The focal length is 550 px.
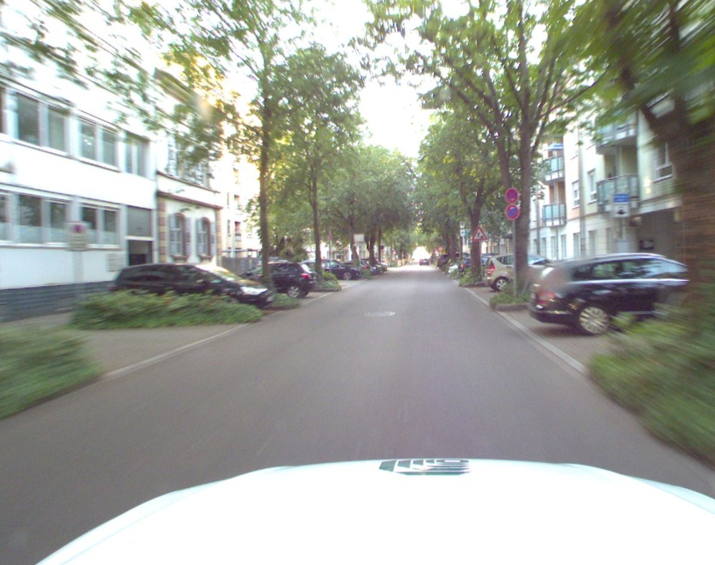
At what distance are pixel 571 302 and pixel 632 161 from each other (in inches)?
599

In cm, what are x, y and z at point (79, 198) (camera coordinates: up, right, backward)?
(275, -898, -1899)

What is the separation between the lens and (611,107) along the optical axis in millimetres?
5236

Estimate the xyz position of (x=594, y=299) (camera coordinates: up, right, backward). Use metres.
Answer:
(-0.31, 4.38, -9.68)

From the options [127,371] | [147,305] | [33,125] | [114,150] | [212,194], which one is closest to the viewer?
[127,371]

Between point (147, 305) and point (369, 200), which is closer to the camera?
point (147, 305)

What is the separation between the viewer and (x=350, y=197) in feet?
137

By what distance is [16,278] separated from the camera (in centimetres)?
1620

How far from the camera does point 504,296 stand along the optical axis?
15115 mm

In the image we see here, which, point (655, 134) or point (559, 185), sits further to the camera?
point (559, 185)

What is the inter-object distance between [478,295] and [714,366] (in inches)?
623

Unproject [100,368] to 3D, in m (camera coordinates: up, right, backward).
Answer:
(-1.16, -3.49, -8.10)

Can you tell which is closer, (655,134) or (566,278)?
(655,134)

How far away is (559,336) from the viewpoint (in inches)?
376

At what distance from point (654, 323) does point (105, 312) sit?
1274cm

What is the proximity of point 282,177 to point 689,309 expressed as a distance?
78.8 ft

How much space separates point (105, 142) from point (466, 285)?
1647 cm

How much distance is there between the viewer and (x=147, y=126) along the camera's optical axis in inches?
446

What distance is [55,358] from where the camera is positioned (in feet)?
24.7

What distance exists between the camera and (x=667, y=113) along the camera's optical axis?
15.7 ft

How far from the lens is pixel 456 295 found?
20.3 meters

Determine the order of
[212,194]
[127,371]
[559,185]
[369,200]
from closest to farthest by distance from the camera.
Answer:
[127,371]
[212,194]
[559,185]
[369,200]

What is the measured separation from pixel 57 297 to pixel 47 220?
233 centimetres
